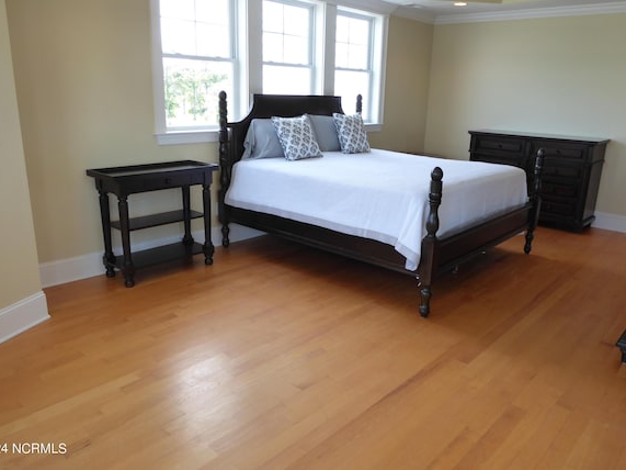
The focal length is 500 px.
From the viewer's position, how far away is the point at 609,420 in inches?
87.2

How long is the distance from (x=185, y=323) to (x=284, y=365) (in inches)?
30.5

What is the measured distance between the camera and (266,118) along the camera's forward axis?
4603mm

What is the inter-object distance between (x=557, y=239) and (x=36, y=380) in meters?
4.64

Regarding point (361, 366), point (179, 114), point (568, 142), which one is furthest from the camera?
point (568, 142)

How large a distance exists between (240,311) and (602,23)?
4744mm

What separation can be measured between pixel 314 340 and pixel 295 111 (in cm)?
266

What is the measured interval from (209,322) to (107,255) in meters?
1.16

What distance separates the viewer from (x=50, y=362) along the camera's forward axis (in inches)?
101

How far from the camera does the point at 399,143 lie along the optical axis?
6.38 m

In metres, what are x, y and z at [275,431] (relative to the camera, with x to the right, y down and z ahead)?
(-0.16, 0.82, 2.10)

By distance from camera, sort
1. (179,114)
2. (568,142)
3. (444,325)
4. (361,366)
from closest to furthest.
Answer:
1. (361,366)
2. (444,325)
3. (179,114)
4. (568,142)

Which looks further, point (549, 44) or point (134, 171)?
point (549, 44)

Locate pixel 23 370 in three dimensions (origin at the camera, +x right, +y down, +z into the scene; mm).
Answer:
(-1429, 669, 2500)

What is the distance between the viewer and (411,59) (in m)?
6.21

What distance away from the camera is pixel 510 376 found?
101 inches

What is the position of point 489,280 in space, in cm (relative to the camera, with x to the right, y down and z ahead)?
(136, 35, 386)

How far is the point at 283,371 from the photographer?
8.36 feet

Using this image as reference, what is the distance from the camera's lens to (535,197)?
4406 millimetres

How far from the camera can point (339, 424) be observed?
215cm

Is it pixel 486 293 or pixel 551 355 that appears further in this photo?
pixel 486 293

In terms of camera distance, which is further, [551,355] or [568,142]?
[568,142]

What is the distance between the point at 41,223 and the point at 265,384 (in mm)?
2096
